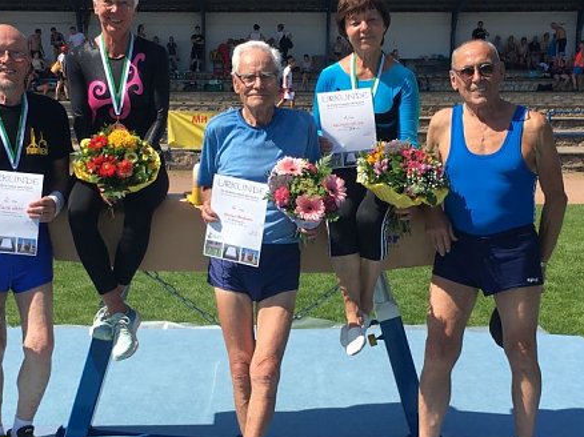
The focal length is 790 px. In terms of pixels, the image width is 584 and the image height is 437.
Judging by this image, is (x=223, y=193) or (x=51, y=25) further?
(x=51, y=25)

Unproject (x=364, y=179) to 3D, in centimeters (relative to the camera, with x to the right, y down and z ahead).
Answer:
(32, -17, 355)

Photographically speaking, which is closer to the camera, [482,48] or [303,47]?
[482,48]

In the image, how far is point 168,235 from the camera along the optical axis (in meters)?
4.18

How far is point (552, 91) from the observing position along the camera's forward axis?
2650 centimetres

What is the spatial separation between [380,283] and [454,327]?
0.71m

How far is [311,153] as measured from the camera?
3.55 meters

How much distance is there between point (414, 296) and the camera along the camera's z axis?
25.9 ft

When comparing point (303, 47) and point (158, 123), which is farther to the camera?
point (303, 47)

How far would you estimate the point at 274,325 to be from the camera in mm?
3415

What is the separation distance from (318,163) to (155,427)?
187 cm

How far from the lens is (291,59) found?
27133mm

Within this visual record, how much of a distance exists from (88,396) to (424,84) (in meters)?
23.8

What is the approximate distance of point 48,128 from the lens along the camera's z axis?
364 cm

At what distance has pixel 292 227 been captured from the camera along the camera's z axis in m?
3.49

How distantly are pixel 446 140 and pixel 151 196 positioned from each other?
4.68 feet

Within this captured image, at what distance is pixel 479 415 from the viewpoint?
15.1 ft

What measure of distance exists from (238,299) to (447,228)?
0.99 metres

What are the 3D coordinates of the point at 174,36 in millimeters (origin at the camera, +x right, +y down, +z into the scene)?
(-4202, -6433, 28475)

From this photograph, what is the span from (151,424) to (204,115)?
16.1m

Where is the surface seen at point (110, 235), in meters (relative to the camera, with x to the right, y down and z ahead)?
(-0.92, 0.08, 3.98)
